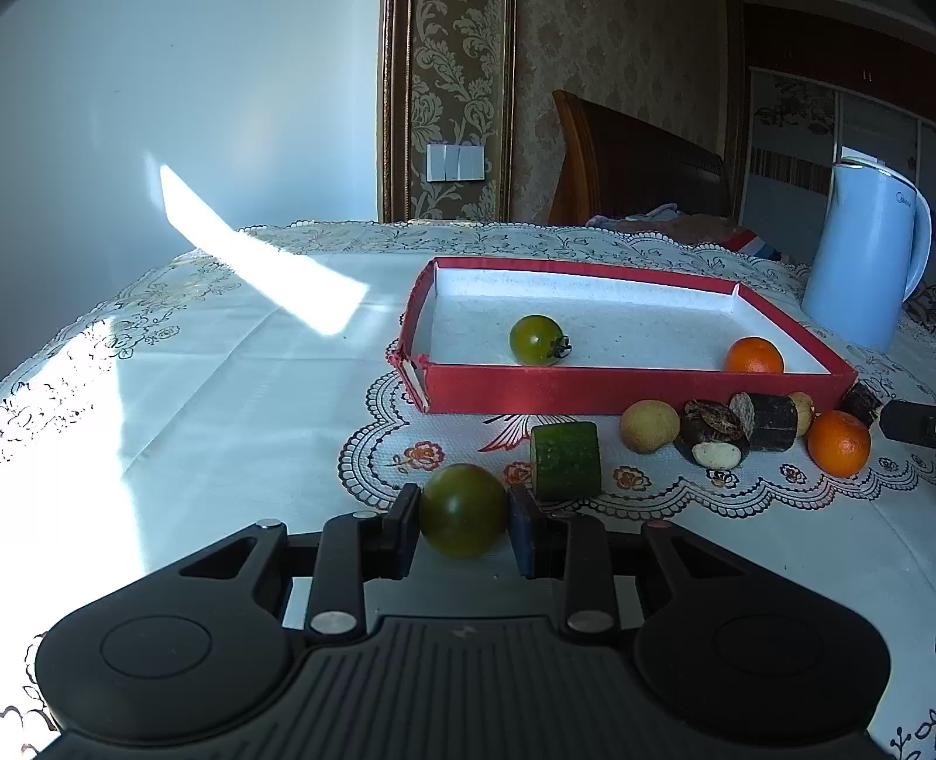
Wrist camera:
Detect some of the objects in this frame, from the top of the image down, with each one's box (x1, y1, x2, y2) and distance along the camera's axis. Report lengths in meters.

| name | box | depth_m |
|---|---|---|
| brown wooden headboard | [549, 90, 731, 226] | 1.261 |
| white light switch | [426, 144, 446, 182] | 0.886 |
| white light switch | [457, 146, 485, 181] | 0.964 |
| red shallow box | [391, 257, 857, 415] | 0.322 |
| small potato | [789, 392, 815, 438] | 0.207 |
| dark purple vegetable piece | [729, 393, 798, 451] | 0.190 |
| small potato | [620, 400, 680, 454] | 0.198 |
| dark purple vegetable piece | [675, 400, 750, 470] | 0.187 |
| green cucumber piece | [530, 422, 602, 502] | 0.165 |

